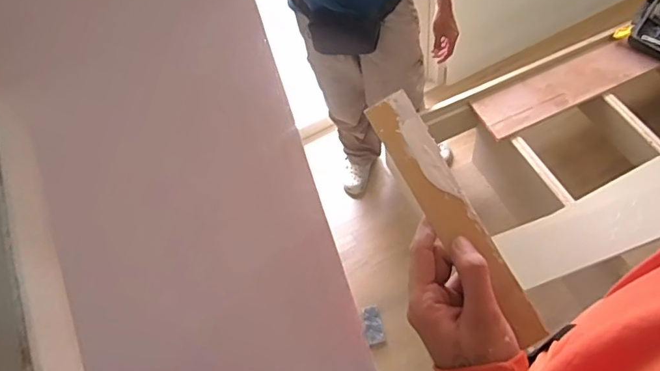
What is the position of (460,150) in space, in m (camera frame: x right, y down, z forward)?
(0.565, -0.153, 2.140)

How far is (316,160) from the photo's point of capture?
7.276 feet

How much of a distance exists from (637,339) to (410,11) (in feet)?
4.36

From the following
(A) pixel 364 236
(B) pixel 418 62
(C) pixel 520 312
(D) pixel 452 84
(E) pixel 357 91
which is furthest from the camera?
(D) pixel 452 84

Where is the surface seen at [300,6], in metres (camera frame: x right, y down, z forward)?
(-0.082, -0.519, 1.476)

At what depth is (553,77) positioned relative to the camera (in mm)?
1826

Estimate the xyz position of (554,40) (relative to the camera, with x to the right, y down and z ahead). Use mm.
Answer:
(1057, -685, 2288)

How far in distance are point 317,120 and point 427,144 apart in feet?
5.93

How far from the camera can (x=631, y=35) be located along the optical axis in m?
1.78

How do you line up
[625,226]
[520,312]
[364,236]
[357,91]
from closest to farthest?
1. [520,312]
2. [625,226]
3. [357,91]
4. [364,236]

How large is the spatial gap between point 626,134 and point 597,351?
1.66 metres

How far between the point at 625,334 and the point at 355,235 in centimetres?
172.4

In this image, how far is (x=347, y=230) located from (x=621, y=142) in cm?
109.5

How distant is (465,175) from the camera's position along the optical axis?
2.13 m

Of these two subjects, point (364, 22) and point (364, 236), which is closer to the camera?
point (364, 22)

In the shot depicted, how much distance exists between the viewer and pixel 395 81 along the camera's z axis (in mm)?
1638

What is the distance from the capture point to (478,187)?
7.006 feet

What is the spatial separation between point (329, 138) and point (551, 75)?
0.93 metres

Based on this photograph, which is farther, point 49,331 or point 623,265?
point 623,265

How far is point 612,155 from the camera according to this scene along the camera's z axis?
2.05 meters

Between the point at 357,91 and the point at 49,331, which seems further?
the point at 357,91

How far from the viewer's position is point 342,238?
204.9 centimetres

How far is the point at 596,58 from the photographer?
5.985ft
